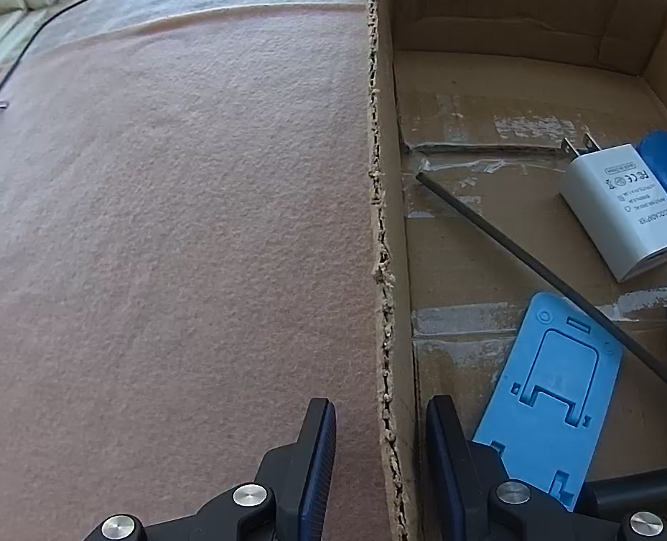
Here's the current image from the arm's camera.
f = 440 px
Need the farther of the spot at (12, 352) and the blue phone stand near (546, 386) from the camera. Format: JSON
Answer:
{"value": "spot at (12, 352)"}
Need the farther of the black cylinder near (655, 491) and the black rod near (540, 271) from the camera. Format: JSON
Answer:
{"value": "black rod"}
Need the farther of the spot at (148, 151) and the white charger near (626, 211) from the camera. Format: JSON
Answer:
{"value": "spot at (148, 151)"}
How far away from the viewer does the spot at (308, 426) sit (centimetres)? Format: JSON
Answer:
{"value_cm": 10.5}
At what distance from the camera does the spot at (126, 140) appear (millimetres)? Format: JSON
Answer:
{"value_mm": 208}
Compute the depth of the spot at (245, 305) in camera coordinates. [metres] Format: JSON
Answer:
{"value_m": 0.156}
